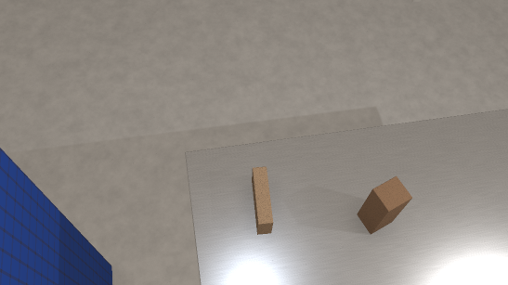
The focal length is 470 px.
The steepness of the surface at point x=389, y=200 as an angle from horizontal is 0°.
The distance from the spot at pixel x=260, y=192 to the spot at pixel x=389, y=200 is 10.5 in.
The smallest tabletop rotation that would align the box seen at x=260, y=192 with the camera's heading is 8°.
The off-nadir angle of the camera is 29°.
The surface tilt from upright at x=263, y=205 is 90°.
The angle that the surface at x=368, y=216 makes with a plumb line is 0°.
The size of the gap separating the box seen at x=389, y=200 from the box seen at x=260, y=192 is 7.8 in.
